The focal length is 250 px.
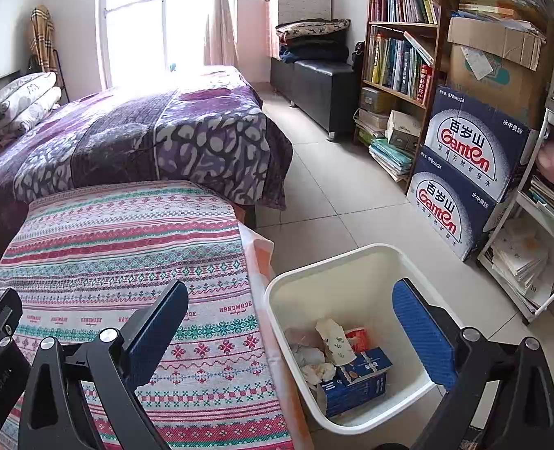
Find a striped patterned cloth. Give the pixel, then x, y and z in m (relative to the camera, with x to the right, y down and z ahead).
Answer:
(120, 240), at (-0.266, 0.029, 0.369)

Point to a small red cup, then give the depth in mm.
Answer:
(356,336), 465 mm

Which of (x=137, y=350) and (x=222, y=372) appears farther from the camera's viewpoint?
(x=222, y=372)

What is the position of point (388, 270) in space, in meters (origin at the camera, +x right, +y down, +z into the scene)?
(0.177, 0.075, 0.373)

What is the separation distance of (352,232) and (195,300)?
1.927 ft

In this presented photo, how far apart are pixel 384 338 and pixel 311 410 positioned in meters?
0.284

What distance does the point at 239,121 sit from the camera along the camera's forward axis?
566mm

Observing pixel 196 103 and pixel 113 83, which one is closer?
pixel 196 103

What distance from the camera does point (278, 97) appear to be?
2027 millimetres

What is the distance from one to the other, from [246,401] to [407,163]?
933 millimetres

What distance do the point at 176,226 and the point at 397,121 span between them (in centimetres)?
90.1

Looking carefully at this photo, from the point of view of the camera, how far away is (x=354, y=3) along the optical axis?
120.7 cm

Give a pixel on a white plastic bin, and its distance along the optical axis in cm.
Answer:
[374,257], 37.1 cm

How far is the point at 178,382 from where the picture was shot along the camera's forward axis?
0.723 ft

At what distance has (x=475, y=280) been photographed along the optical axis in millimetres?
592

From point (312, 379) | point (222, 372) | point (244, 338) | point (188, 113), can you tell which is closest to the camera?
point (222, 372)

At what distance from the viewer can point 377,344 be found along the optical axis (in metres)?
0.448

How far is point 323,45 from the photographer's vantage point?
1451 millimetres

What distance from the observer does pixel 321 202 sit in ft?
2.930

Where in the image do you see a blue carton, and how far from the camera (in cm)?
(359, 388), 37.5 cm

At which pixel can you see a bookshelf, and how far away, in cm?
(402,52), 76.5 cm

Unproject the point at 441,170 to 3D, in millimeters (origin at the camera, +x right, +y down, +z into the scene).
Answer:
(539, -175, 688)
